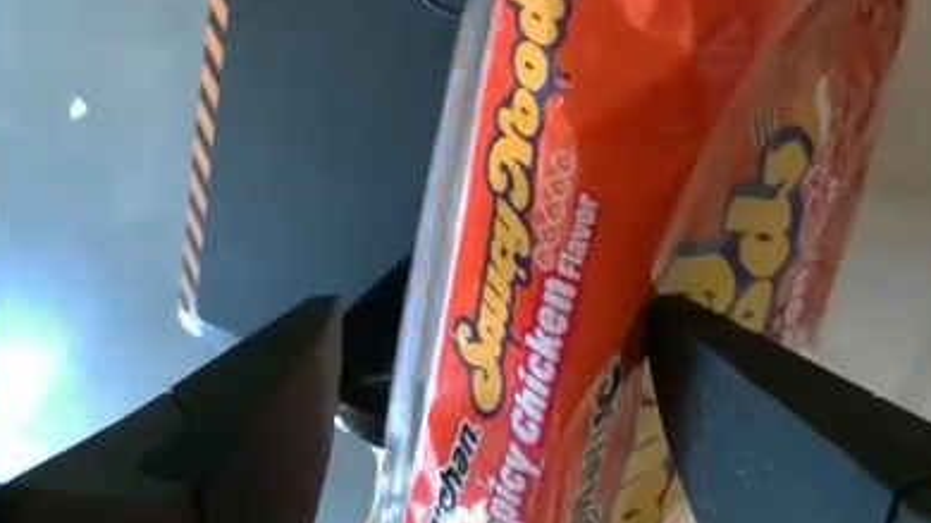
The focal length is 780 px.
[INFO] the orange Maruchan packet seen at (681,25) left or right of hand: Right
